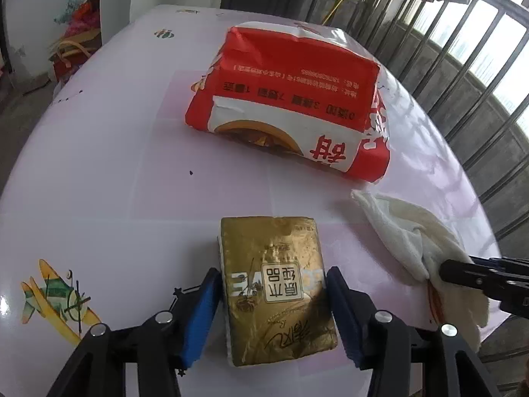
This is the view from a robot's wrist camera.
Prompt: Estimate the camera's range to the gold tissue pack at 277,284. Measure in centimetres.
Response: Approximately 10.5 centimetres.

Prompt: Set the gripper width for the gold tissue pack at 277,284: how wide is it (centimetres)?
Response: Approximately 4.8 centimetres.

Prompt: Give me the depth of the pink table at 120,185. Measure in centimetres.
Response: Approximately 13.8 centimetres.

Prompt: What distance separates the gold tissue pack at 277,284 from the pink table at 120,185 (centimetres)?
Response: Approximately 12.6 centimetres.

